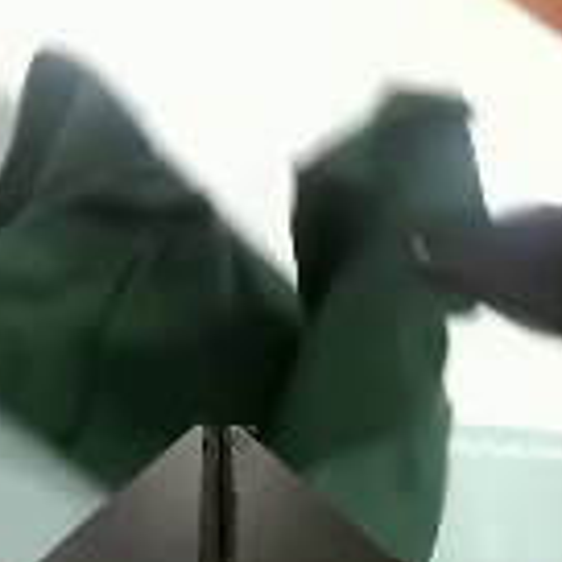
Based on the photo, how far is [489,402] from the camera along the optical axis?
701 mm

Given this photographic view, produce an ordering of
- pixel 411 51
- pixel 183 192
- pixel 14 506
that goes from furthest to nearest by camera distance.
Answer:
1. pixel 411 51
2. pixel 183 192
3. pixel 14 506

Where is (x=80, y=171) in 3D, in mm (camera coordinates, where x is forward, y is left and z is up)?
(459, 93, 51)

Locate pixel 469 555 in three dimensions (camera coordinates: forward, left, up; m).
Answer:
(0.641, -0.121, -0.177)

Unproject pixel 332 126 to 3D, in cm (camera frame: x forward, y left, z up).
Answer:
(63.1, -3.2, 9.8)

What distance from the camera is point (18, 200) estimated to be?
1.425 feet

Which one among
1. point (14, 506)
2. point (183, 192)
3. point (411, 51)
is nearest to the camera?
point (14, 506)

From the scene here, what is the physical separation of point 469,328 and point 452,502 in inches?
5.04

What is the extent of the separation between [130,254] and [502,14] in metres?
0.503

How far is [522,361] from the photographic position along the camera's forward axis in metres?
0.750

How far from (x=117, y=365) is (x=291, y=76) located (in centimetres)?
23.9

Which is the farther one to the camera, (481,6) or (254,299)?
(481,6)

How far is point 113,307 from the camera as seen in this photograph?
18.17 inches

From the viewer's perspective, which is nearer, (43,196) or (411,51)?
(43,196)

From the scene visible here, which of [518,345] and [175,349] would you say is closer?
[175,349]

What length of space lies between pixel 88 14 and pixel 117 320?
15.6 centimetres

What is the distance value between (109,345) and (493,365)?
0.350 meters

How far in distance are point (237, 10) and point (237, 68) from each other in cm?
3.8

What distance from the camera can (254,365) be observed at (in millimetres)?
523

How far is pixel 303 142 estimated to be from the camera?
60.5 cm

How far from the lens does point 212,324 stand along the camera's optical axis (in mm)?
505

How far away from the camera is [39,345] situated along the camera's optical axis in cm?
42.7

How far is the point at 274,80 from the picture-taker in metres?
0.597
